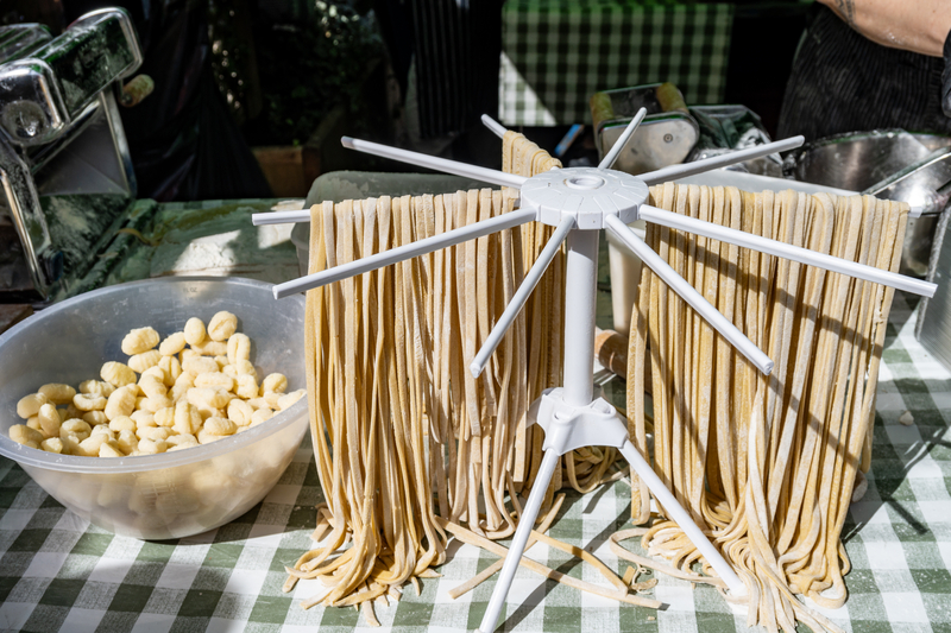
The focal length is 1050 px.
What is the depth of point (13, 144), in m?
0.838
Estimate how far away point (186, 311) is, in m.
0.850
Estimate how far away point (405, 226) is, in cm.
64.7
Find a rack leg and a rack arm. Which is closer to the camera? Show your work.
Rack leg: at (682, 519), depth ~ 67.1 cm
Rack arm: at (785, 249), depth ~ 55.1 cm
Depths: 55.1 < 67.1
Closer to the camera: rack arm
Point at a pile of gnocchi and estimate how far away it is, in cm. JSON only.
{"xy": [157, 397], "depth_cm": 76.5}
